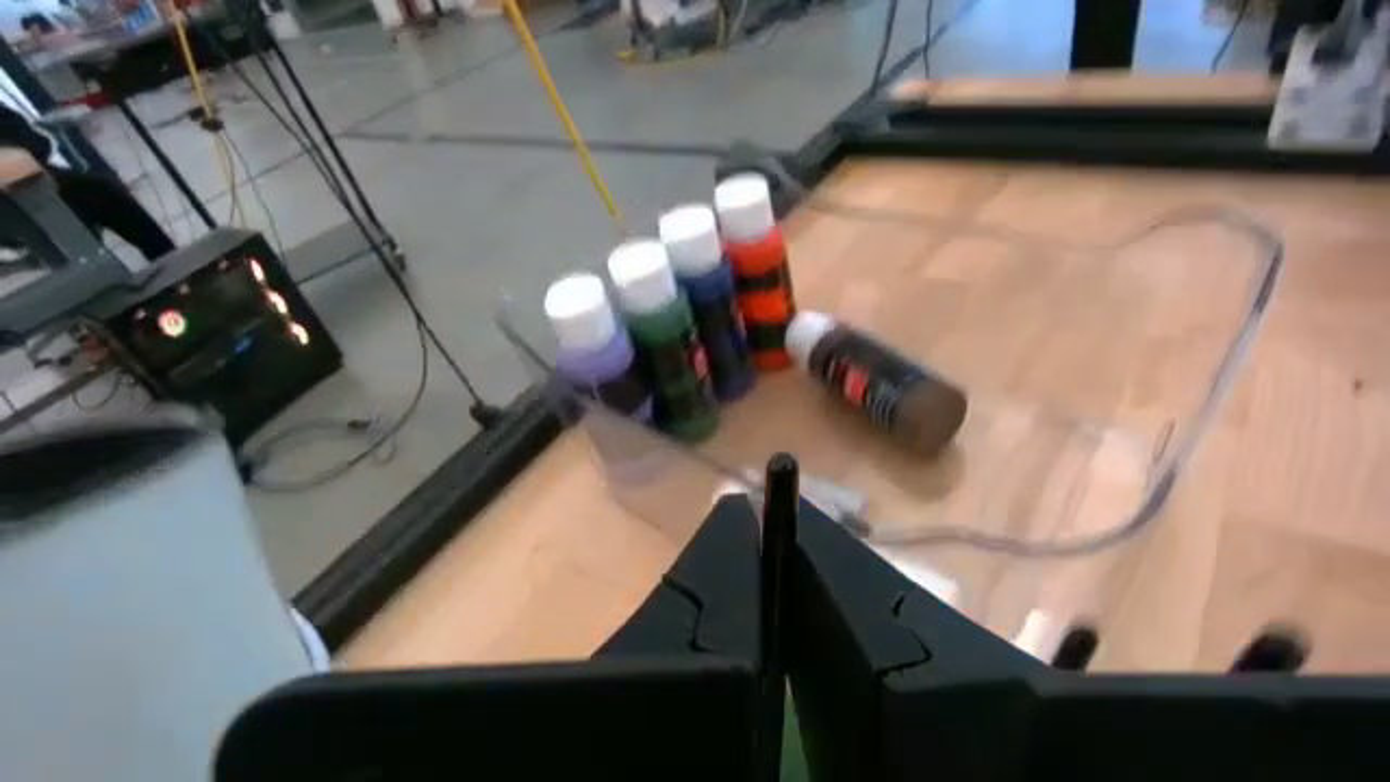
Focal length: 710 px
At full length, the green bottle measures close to 102 mm.
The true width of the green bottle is 29 mm.
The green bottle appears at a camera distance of 313 mm.
